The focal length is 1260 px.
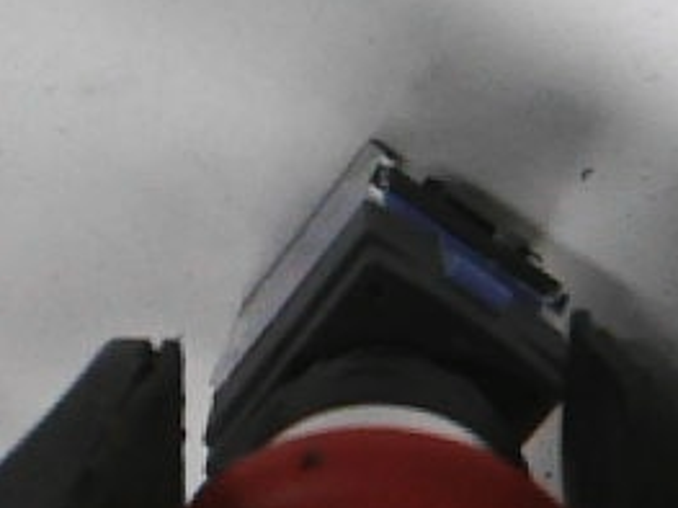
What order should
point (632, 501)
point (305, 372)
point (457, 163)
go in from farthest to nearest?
point (457, 163), point (305, 372), point (632, 501)

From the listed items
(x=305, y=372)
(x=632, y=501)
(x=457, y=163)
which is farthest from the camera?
(x=457, y=163)

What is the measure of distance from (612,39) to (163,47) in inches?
2.31

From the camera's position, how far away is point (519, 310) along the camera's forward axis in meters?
0.14

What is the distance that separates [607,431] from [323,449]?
30 millimetres

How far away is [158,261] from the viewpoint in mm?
174

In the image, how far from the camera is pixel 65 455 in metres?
0.10

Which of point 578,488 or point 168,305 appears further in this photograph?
point 168,305

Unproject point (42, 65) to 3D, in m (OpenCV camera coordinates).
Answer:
(-0.038, -0.024, 0.163)

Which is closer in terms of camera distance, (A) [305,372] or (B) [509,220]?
(A) [305,372]

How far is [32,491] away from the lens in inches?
3.68

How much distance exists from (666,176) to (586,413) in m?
0.06

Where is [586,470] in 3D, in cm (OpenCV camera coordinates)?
(2.4, 2.1, 12.6)

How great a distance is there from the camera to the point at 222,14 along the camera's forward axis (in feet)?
0.53

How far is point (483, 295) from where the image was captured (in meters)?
0.14

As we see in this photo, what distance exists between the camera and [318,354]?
0.14m

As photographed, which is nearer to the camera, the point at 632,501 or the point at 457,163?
the point at 632,501

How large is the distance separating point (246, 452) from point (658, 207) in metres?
0.08

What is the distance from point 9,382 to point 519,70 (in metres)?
0.08

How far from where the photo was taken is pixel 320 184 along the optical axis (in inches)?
6.72

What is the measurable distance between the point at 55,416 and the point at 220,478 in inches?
0.58

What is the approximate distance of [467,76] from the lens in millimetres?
165

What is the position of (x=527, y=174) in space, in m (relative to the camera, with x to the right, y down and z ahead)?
(0.026, -0.011, 0.171)
